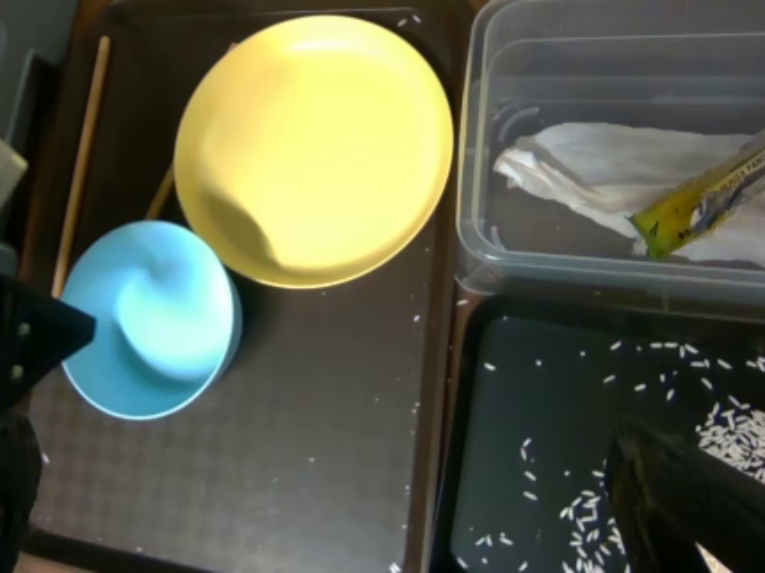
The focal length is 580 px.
1. How far do I need to slide sideways to line up with the blue bowl at (x=148, y=282)? Round it.
12 centimetres left
2. How far in front of the end effector tip, along its axis, is the blue bowl at (x=148, y=282)? Round it.
28 centimetres
3. The black tray at (x=271, y=484): how do the jaws need to move on all three axes to get there? Round it.
3 centimetres left / 21 centimetres down / 19 centimetres forward
4. How far past the fingertips, in the pointing direction, is the green-and-yellow sachet wrapper at (x=689, y=212)? Round it.
21 centimetres
5. how far left-right is the green-and-yellow sachet wrapper at (x=689, y=212) relative to the hand
Round it.
19 centimetres right
